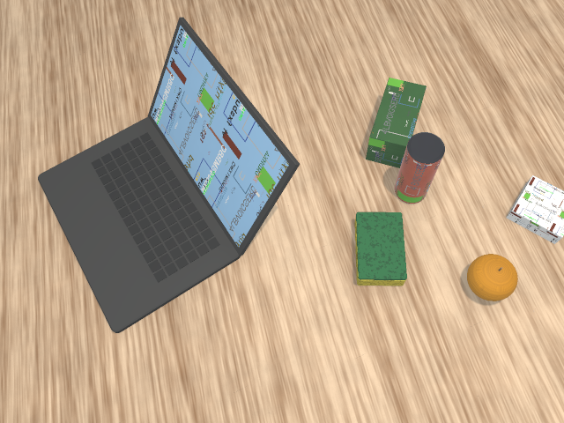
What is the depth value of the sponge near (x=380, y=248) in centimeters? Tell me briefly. About 73.4 cm.
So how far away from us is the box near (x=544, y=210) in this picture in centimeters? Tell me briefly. Around 75.2 cm.
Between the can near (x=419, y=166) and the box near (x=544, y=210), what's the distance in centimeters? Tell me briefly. About 22.5 cm apart.
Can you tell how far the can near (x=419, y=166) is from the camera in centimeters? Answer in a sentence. That's 69.6 cm.
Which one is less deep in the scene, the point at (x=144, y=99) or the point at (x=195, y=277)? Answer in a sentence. It looks like the point at (x=195, y=277) is nearer.
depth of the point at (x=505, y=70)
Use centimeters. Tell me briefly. 90.8 cm, roughly.
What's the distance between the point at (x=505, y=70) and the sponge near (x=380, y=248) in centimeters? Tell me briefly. Around 45.2 cm, point to point.
